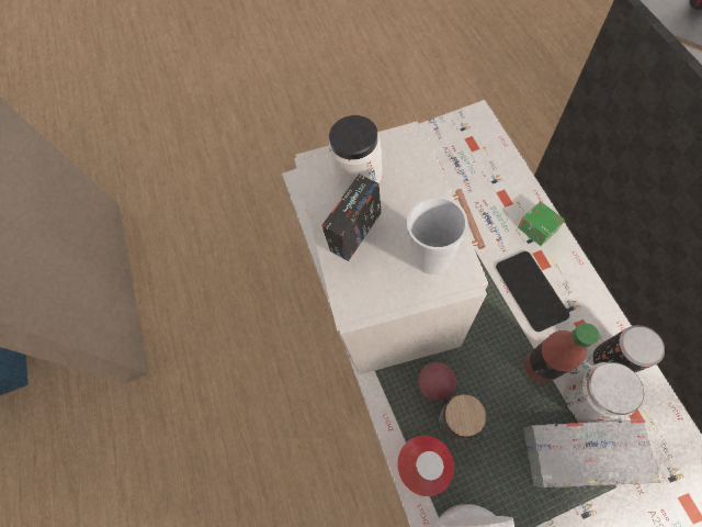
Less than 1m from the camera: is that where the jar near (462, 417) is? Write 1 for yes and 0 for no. 1
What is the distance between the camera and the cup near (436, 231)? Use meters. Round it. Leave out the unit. 0.61
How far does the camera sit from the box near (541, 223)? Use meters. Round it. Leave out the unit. 0.91
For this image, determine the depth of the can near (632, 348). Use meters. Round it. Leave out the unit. 0.73
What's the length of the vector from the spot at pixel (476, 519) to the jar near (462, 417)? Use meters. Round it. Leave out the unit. 0.14
